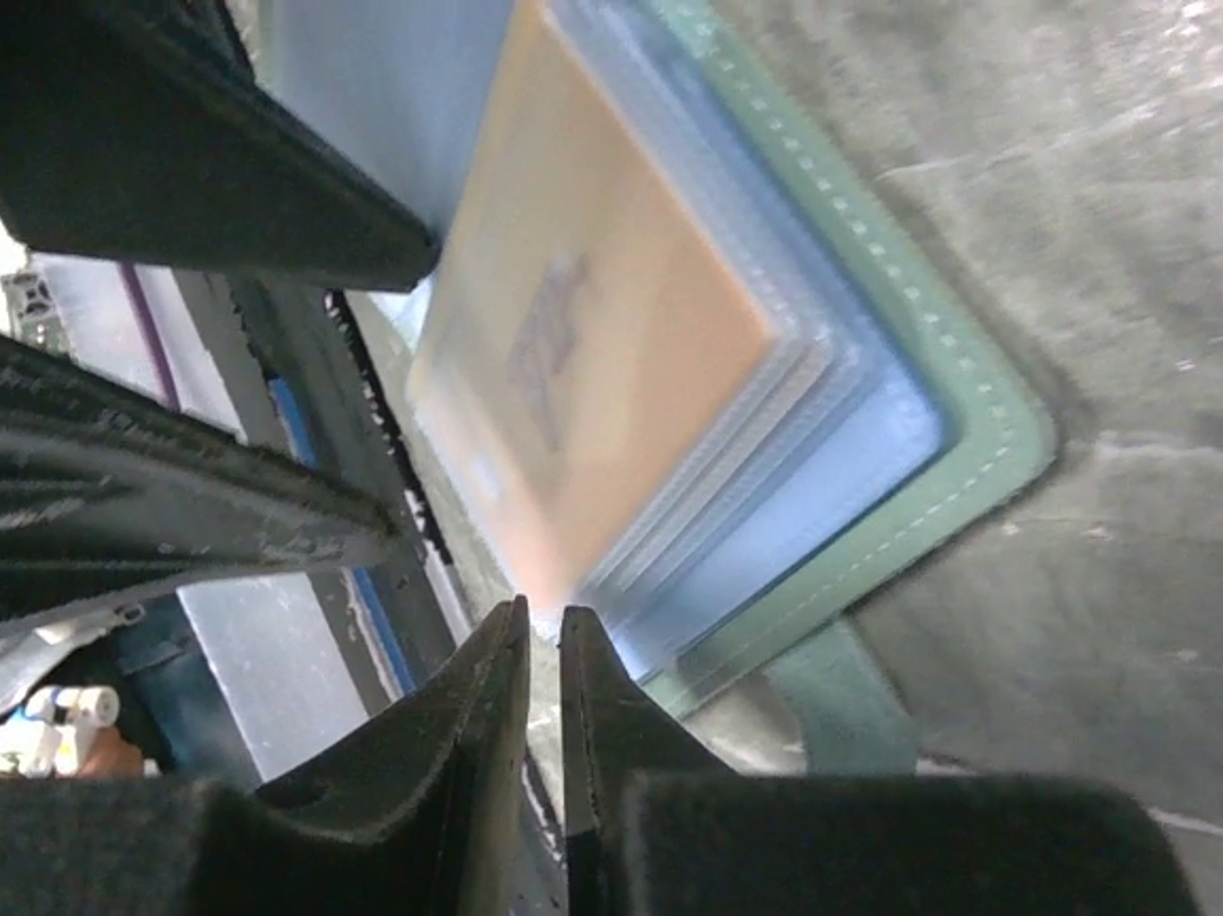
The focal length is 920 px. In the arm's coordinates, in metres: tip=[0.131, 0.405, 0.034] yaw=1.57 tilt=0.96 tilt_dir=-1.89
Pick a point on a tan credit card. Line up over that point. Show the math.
Tan credit card: pixel (596, 344)
Spot straight below the gripper: (639, 572)
Error right in the image ≈ 0.005 m, ignoring height (the point only appears left of the landing spot because of the viewpoint)
Error up in the image ≈ 0.049 m
Image right, in the arm's axes = (cos(yaw), sin(yaw)) = (cos(1.57), sin(1.57)) = (0.001, 1.000)
Image up, in the arm's axes = (-sin(yaw), cos(yaw)) = (-1.000, 0.001)
Move = error right * image right + error up * image up = 0.005 * (0.001, 1.000) + 0.049 * (-1.000, 0.001) = (-0.049, 0.005) m
New position = tip + move = (0.131, 0.405) + (-0.049, 0.005) = (0.082, 0.410) m
Length of the move = sqrt((-0.049)^2 + 0.005^2) = 0.049 m
Lined up already (within 0.02 m)? 0.049 >= 0.02, so no
